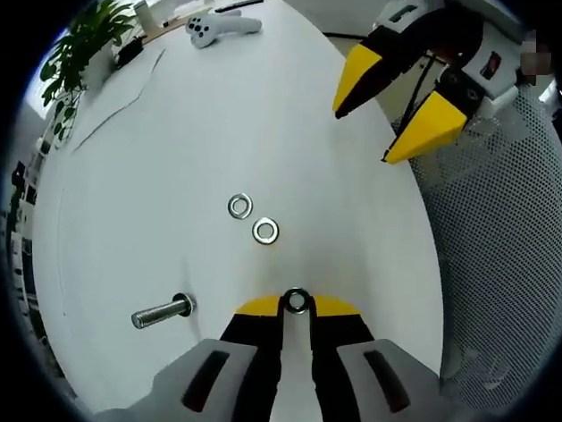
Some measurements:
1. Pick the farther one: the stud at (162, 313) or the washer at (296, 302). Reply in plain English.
In terms of distance to the camera, between the stud at (162, 313) and the washer at (296, 302) the larger belongs to the washer.
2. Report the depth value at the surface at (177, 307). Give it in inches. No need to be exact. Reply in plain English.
The surface at (177, 307) appears at a camera distance of 4 inches.
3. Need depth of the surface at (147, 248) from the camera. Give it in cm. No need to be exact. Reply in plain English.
The distance from the camera to the surface at (147, 248) is 14 centimeters.
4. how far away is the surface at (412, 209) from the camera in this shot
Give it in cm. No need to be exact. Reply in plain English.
Looking through the camera, the surface at (412, 209) is about 13 centimeters away.
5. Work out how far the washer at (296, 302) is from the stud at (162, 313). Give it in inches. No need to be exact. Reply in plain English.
The distance of the washer at (296, 302) from the stud at (162, 313) is about 4 inches.
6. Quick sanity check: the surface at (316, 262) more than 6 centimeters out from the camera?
Yes.
